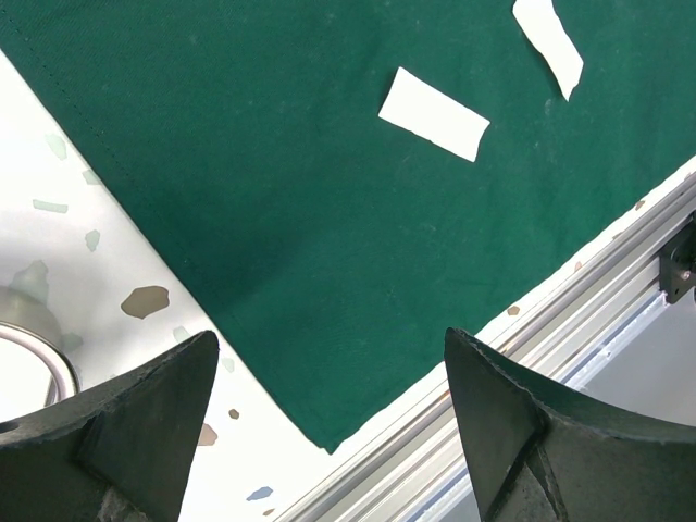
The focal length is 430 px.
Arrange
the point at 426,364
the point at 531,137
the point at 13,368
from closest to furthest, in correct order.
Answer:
the point at 13,368
the point at 531,137
the point at 426,364

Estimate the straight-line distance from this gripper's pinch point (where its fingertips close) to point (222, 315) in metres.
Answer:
0.07

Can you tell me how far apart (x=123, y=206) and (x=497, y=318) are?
24.3 cm

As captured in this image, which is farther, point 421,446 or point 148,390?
point 421,446

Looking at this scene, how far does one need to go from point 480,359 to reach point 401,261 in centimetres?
13.0

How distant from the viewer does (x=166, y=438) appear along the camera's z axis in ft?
0.34

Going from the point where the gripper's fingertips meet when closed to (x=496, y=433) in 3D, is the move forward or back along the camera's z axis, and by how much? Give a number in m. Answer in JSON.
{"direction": "back", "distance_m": 0.050}

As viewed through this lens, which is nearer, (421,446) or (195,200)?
(195,200)

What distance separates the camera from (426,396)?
29.3 cm

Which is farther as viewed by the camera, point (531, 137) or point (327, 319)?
point (531, 137)

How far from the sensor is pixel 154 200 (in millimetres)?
168

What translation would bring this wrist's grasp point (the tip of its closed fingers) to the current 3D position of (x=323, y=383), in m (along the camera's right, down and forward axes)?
(-0.010, 0.043, 0.092)

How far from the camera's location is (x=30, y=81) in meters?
0.14

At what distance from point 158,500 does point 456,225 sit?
19.9cm

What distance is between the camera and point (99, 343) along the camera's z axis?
17.7cm

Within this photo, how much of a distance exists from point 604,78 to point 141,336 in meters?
0.31

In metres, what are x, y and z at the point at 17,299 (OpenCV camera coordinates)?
(-0.127, 0.013, 0.158)

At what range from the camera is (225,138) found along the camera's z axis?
0.565 feet

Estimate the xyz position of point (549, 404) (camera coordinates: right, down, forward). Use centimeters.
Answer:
(3.8, 2.7, 8.2)

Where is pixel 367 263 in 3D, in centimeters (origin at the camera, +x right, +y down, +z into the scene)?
(0.6, -0.1, 22.7)

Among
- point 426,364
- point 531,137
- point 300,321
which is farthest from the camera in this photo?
point 426,364

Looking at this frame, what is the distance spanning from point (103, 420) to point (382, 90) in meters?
0.17

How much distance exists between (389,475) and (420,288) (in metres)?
0.15

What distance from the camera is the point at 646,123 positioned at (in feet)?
1.00

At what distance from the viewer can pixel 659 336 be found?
1.439ft

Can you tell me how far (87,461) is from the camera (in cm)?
7.3

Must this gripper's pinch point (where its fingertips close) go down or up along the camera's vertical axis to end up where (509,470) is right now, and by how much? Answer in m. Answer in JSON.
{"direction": "down", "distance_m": 0.020}
